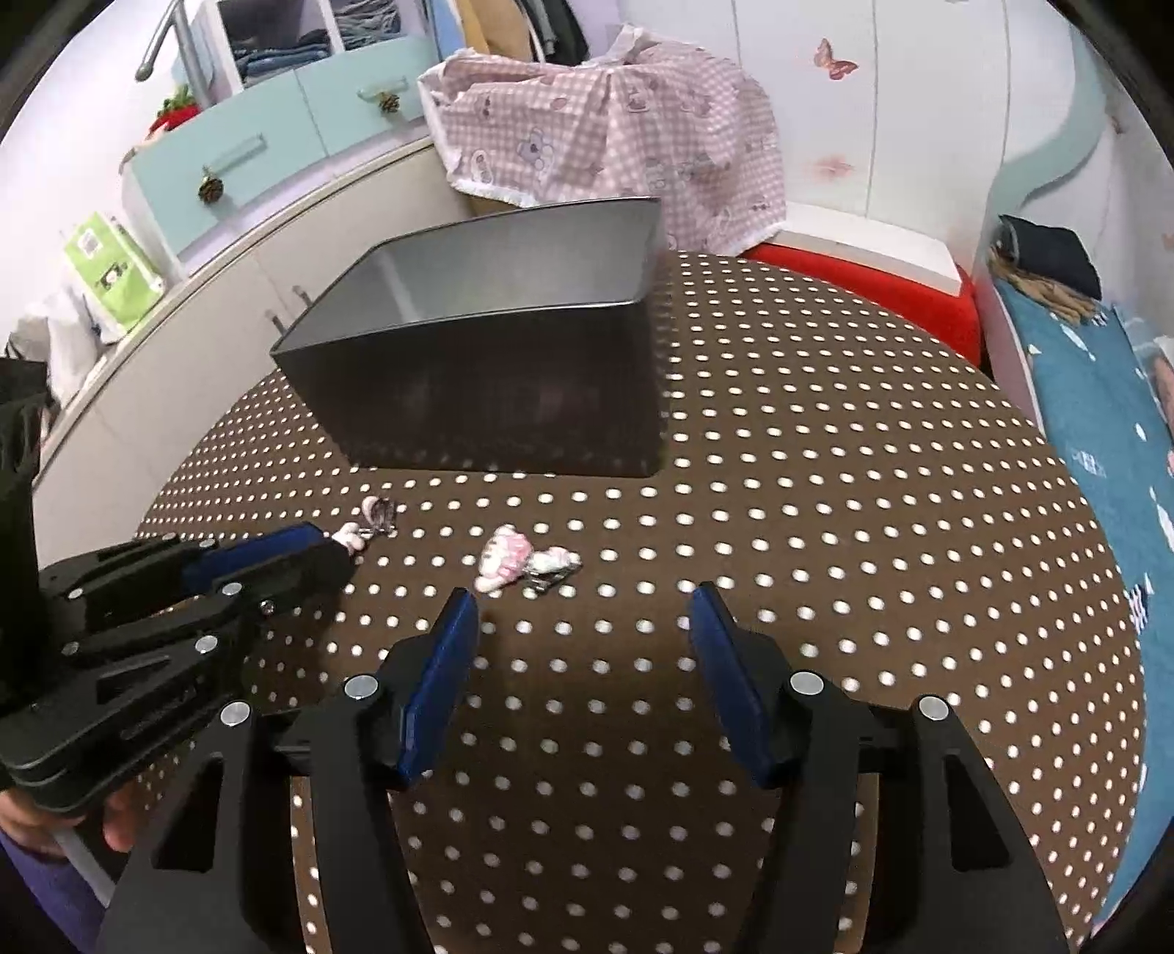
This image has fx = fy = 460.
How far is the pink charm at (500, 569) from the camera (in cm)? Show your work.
Actual size ~ 2.1 cm
Edges: (492, 591), (515, 529)
Size in pixels = sqrt((515 - 492)**2 + (591 - 529)**2) = 66 px
Depth = focal length * actual size / size in pixels = 460 * 2.1 / 66 = 14.6 cm
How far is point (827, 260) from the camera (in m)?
0.902
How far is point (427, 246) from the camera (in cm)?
18.6
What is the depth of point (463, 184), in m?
0.776
